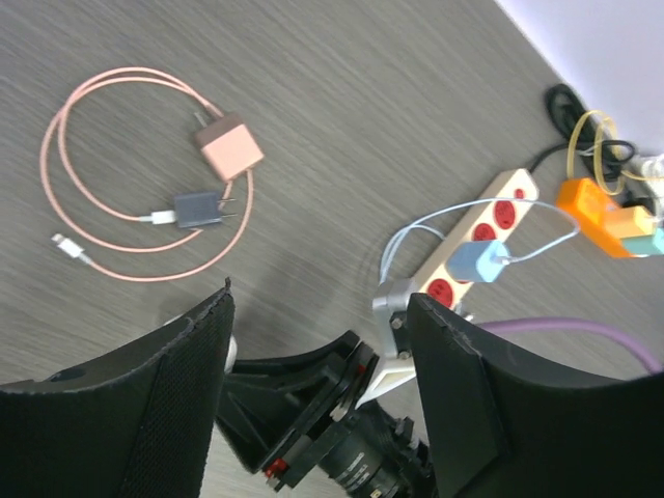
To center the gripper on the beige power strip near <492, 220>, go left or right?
right
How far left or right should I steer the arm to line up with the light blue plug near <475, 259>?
My estimate is 14.1 cm to the right.
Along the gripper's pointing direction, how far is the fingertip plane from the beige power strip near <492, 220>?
23.6 cm forward.
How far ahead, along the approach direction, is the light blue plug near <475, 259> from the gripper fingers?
About 15.9 cm, forward only.
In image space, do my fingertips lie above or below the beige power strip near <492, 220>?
In the photo, the fingertips are below the beige power strip near <492, 220>.
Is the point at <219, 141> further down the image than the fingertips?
No.
